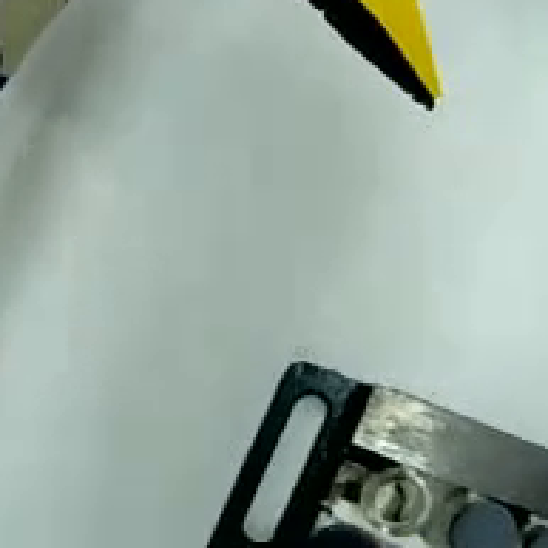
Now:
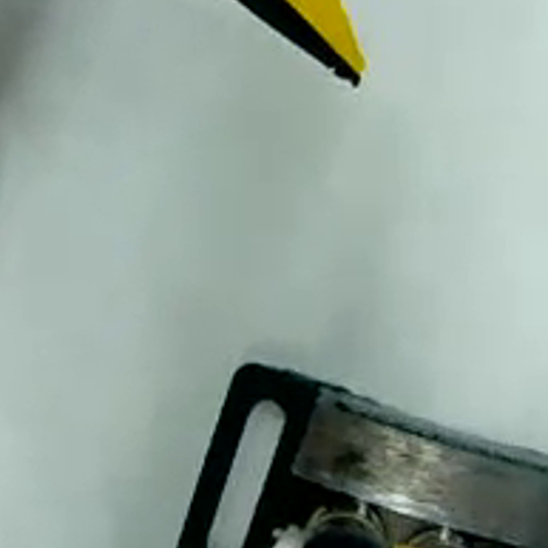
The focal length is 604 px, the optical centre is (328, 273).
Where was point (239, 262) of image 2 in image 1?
[292, 272]
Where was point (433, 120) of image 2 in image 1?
[461, 169]
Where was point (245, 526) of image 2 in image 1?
[281, 507]
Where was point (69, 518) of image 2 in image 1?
[107, 496]
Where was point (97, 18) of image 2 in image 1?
[168, 46]
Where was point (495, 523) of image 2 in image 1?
[522, 488]
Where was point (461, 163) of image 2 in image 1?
[483, 205]
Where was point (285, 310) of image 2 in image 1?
[330, 316]
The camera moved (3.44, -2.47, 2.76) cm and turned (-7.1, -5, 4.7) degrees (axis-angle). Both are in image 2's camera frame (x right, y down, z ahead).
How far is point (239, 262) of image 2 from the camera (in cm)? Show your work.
Match in image 1: (292, 272)
Lens distortion: small
With the camera's turn undone = (292, 272) rotated by (7.1, 5, -4.7) degrees = (342, 198)
Shift in x = 342 - 239 = 103 px
Pixels from centre = 342 - 328 = 14 px
Depth = (focal length · move right - pixels from centre · move ahead) / shift = (604 · 3.44 - 14 · 2.76) / 103 = (2077.76 - 38.64) / 103 = 2039.12 / 103 = 19.8 cm
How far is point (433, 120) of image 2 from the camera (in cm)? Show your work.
Match in image 1: (461, 169)
Lens distortion: too large to triangulate
Depth ≈ 20.3 cm
